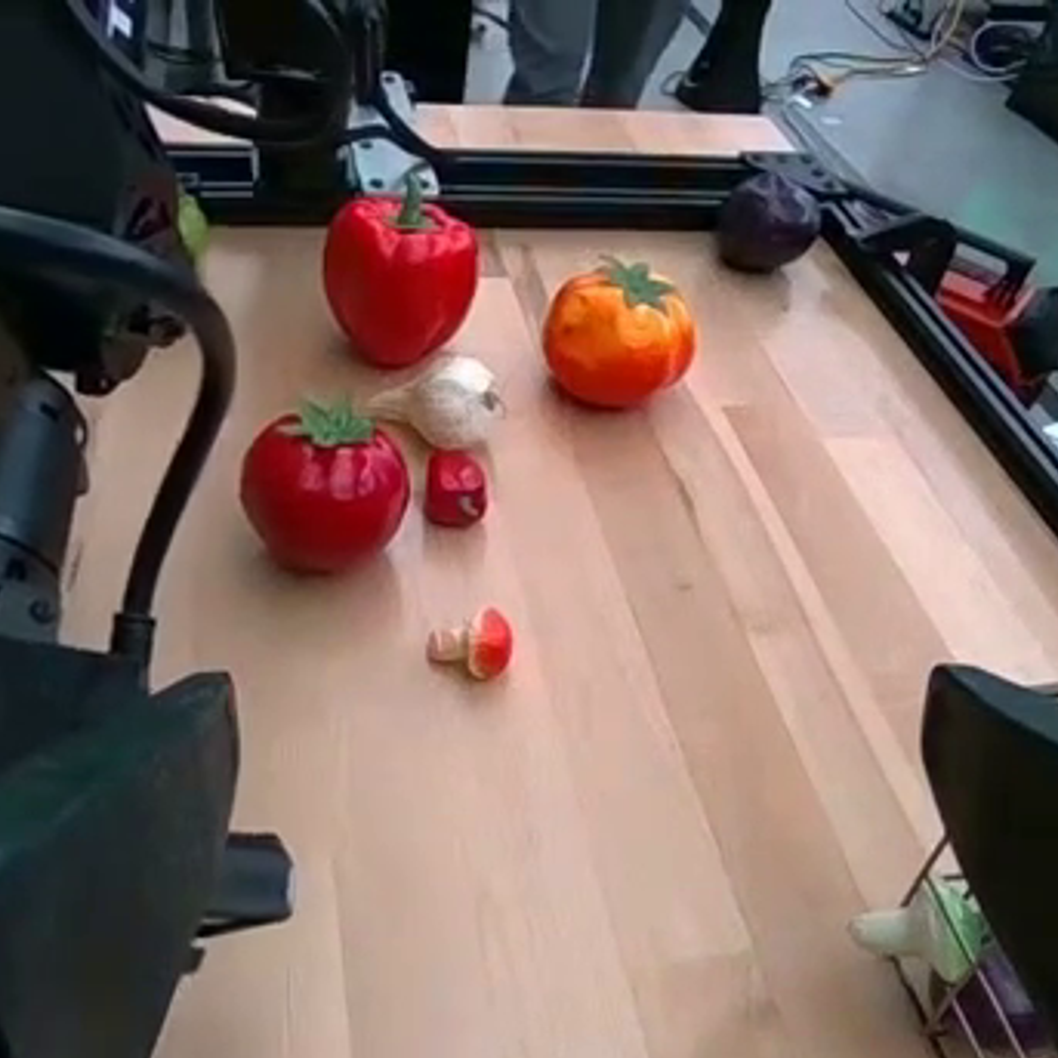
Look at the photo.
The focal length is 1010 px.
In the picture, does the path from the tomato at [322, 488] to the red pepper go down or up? Up
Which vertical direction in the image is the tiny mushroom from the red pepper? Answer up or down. Down
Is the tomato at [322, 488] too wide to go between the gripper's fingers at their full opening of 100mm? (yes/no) No
